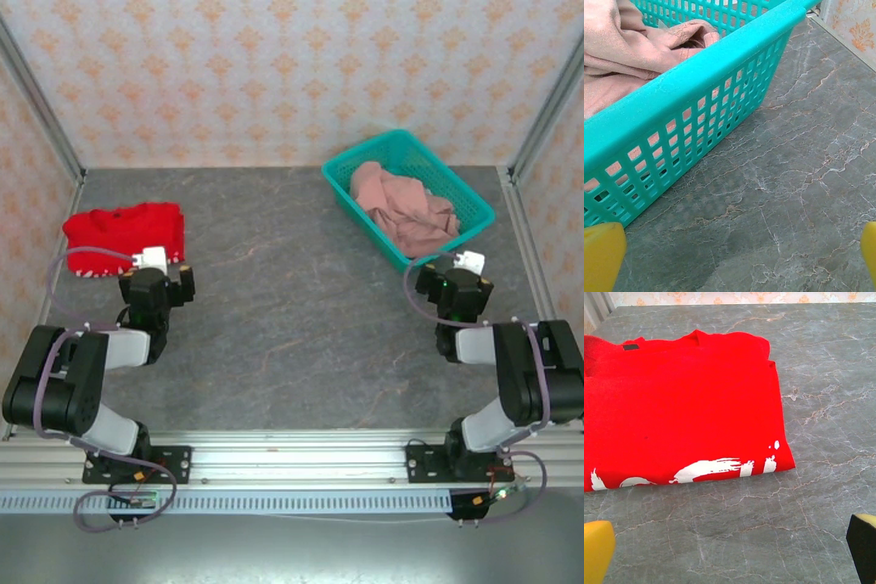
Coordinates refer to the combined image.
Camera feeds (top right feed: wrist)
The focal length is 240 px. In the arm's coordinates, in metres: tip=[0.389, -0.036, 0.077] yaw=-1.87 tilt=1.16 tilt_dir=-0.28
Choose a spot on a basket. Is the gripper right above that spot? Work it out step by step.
Basket: pixel (697, 91)
Spot straight below the gripper: (748, 270)
Offset right in the image ≈ -0.016 m
Offset up in the image ≈ 0.040 m
Image right, in the arm's axes = (cos(yaw), sin(yaw)) = (cos(-1.87), sin(-1.87)) = (-0.295, -0.956)
Image up, in the arm's axes = (-sin(yaw), cos(yaw)) = (0.956, -0.295)
Move = offset right × image right + offset up × image up = -0.016 × (-0.295, -0.956) + 0.040 × (0.956, -0.295) = (0.043, 0.003) m
Target = tip + move = (0.389, -0.036) + (0.043, 0.003) = (0.432, -0.033) m
Length of the move = √(0.043² + 0.003²) = 0.043 m
Lined up (within 0.02 m)? 0.043 ≥ 0.02, so no
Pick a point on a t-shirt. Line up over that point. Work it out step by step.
T-shirt: pixel (594, 48)
Spot straight below the gripper: (748, 270)
Offset right in the image ≈ -0.099 m
Offset up in the image ≈ 0.116 m
Image right, in the arm's axes = (cos(yaw), sin(yaw)) = (cos(-1.87), sin(-1.87)) = (-0.295, -0.956)
Image up, in the arm's axes = (-sin(yaw), cos(yaw)) = (0.956, -0.295)
Move = offset right × image right + offset up × image up = -0.099 × (-0.295, -0.956) + 0.116 × (0.956, -0.295) = (0.140, 0.060) m
Target = tip + move = (0.389, -0.036) + (0.140, 0.060) = (0.529, 0.024) m
Length of the move = √(0.140² + 0.060²) = 0.152 m
Lined up before the move (within 0.02 m)? 0.152 ≥ 0.02, so no
